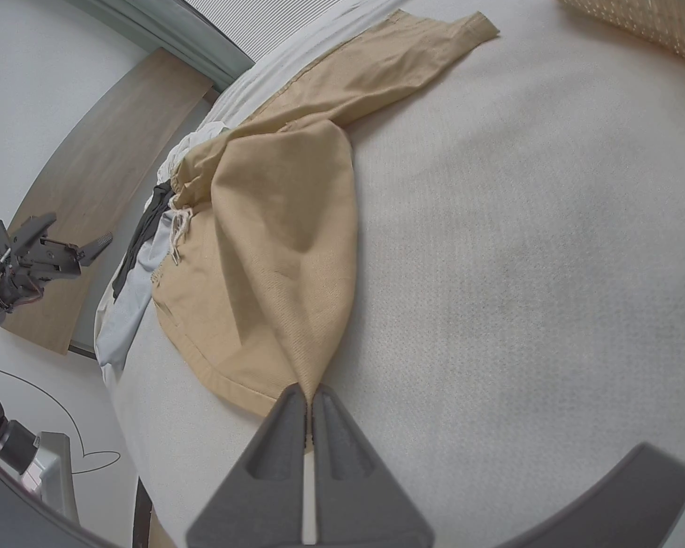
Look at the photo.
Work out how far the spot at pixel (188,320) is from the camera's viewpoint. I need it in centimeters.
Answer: 21cm
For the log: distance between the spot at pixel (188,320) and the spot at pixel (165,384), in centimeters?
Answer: 8cm
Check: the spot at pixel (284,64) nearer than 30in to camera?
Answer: yes
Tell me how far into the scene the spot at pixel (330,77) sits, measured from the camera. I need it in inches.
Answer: 8in
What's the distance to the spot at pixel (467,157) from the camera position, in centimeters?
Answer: 11cm
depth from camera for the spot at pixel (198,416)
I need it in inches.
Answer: 6in
